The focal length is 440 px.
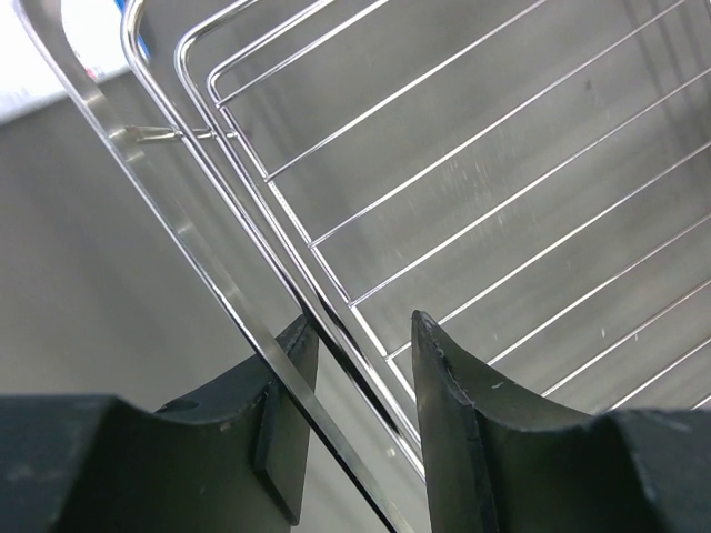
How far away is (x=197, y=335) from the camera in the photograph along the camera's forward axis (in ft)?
0.627

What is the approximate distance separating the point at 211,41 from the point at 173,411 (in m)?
0.151

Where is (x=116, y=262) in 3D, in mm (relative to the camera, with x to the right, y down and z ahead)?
(-102, -2, 179)

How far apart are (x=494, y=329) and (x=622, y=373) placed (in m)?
0.085

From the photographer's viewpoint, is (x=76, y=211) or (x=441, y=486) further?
(x=76, y=211)

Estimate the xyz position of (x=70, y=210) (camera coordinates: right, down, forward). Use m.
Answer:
(-0.116, -0.023, 0.172)

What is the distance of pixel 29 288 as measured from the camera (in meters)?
0.175

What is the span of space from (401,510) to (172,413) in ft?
0.655

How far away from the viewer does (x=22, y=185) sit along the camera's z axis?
0.548 ft

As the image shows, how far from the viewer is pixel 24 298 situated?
0.576 feet

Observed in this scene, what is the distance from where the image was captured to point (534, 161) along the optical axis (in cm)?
20.2

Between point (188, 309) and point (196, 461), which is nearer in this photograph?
point (196, 461)

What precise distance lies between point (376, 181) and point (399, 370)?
91mm

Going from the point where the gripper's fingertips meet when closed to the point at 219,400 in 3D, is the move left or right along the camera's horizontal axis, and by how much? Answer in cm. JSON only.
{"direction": "left", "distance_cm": 2.6}

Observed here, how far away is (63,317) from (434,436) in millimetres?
165

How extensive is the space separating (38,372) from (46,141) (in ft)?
0.316

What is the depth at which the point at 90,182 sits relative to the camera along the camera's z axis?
0.561 feet

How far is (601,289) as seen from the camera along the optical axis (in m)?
0.223

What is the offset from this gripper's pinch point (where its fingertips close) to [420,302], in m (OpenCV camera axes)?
(0.027, -0.002, 0.058)

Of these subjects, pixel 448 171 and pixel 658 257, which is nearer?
pixel 448 171

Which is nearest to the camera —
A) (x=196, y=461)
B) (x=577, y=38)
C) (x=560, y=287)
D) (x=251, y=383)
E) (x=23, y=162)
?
(x=196, y=461)

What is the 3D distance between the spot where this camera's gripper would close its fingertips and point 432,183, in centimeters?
8.0

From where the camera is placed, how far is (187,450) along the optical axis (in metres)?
0.049

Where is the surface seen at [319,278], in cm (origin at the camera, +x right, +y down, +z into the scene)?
(-1.9, 0.5, 19.6)

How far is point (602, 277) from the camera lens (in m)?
0.222

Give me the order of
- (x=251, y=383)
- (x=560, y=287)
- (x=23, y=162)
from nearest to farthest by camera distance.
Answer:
1. (x=251, y=383)
2. (x=23, y=162)
3. (x=560, y=287)

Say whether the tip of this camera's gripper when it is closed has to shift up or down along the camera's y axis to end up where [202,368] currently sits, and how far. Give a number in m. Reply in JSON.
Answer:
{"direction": "down", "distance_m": 0.026}
